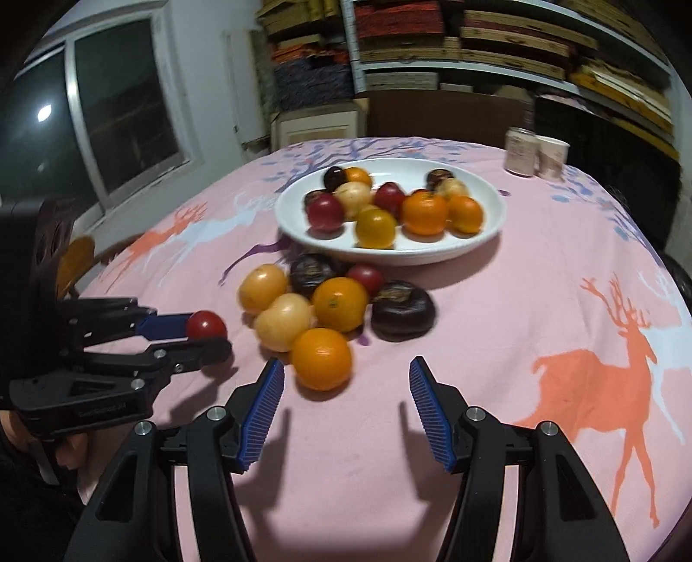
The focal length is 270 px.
- How about the dark fruit at pixel (x=325, y=211), does it exceed 19 millimetres across? Reply YES or NO.
- YES.
- Q: distance between the dark fruit at pixel (x=325, y=211) and the white plate at pixel (x=409, y=172)? (Unit: mm)
- ~186 millimetres
